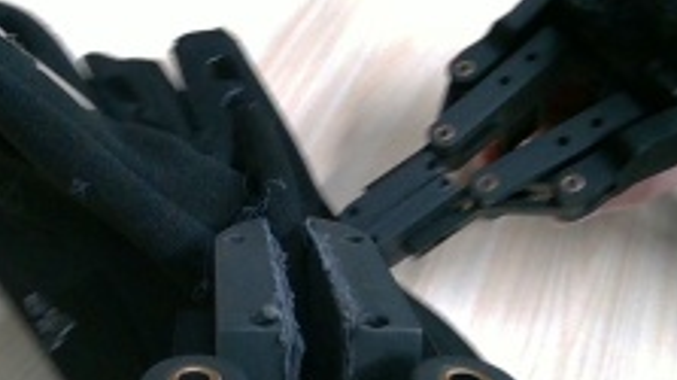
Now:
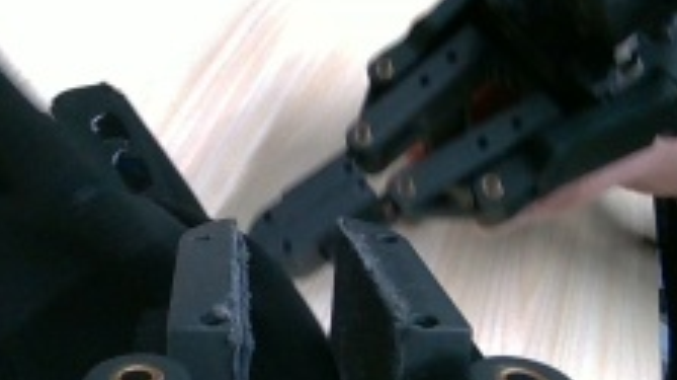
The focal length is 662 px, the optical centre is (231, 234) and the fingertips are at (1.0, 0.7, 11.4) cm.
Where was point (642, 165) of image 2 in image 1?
out of view
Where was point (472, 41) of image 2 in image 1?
[551, 41]
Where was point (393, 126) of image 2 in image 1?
[473, 124]
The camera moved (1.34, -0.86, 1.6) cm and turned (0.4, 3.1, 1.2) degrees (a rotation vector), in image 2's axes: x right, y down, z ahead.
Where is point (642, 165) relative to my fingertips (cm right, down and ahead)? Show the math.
In image 1: out of view, so can't triangulate
Estimated depth ≈ 21.4 cm
Right of the camera = (x - centre x) × depth / focal length = (642 - 231) × 21.4 / 662 = 13.3 cm
Down from the camera = (y - centre y) × depth / focal length = (165 - 234) × 21.4 / 662 = -2.2 cm
From the fingertips = (right, down, depth) - fingertips = (13.3, -2.2, 21.4) - (1.0, 0.7, 11.4) = (12.3, -2.9, 10.0) cm
If I closed now, would that point be between the fingertips? no
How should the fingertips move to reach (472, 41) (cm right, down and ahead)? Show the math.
In image 1: (551, 41)
Lens distortion: too large to triangulate
Estimated depth ≈ 19.0 cm
Right of the camera = (x - centre x) × depth / focal length = (472 - 231) × 19.0 / 662 = 6.9 cm
Down from the camera = (y - centre y) × depth / focal length = (41 - 234) × 19.0 / 662 = -5.5 cm
From the fingertips = (right, down, depth) - fingertips = (6.9, -5.5, 19.0) - (1.0, 0.7, 11.4) = (5.9, -6.2, 7.6) cm
If I closed now, would that point be between the fingertips? no
